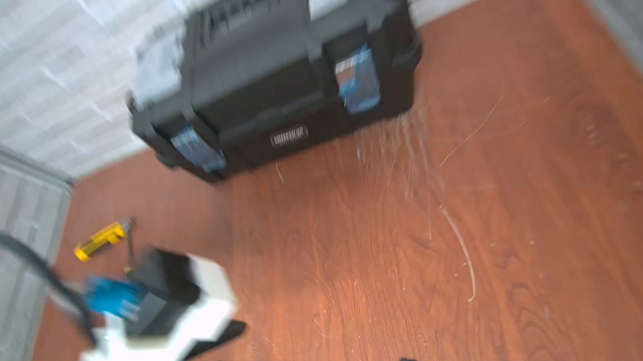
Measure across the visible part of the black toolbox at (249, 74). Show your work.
True span ~ 37.2 cm
Opposite edges: (132, 118), (409, 15)
Span in pixels = sqrt((409 - 132)**2 + (118 - 15)**2) = 296 px
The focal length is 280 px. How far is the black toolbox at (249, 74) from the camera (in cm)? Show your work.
Distance = focal length * true span / span in pixels = 280 * 37.2 / 296 = 35.2 cm
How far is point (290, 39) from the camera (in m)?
0.320
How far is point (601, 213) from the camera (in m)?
0.309
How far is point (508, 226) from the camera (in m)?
0.336
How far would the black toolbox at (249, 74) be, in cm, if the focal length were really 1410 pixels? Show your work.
Distance = focal length * true span / span in pixels = 1410 * 37.2 / 296 = 177.2 cm
